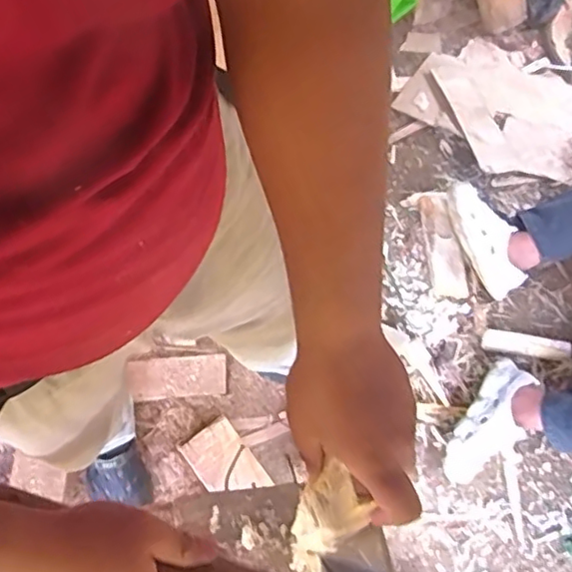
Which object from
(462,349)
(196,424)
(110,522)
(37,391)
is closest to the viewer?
(110,522)

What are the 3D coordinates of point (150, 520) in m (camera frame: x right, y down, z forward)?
(-0.098, 0.167, 0.423)

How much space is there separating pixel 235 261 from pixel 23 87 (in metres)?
0.41

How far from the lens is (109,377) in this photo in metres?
0.62

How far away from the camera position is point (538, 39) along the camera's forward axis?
1.77m

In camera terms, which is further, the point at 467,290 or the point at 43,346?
the point at 467,290

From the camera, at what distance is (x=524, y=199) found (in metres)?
1.57

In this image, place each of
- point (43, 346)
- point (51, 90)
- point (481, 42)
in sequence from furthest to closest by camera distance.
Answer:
point (481, 42) > point (43, 346) > point (51, 90)

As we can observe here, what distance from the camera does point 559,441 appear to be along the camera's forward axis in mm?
1253

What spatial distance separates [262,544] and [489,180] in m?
1.24

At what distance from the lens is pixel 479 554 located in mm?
1348

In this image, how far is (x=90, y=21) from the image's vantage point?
9.14 inches

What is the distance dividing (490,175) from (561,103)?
315 mm

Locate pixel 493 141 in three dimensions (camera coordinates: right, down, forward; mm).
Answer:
(519, -369, 1628)

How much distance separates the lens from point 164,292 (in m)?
0.39

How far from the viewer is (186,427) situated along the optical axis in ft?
4.22

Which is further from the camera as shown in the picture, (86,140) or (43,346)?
(43,346)

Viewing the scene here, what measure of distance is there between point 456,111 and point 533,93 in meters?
0.24

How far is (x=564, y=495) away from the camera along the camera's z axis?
4.475 ft

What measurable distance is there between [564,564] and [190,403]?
33.48 inches

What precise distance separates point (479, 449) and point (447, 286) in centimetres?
37.5

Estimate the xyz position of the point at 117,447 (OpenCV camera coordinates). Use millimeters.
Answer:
(-333, 318, 1158)
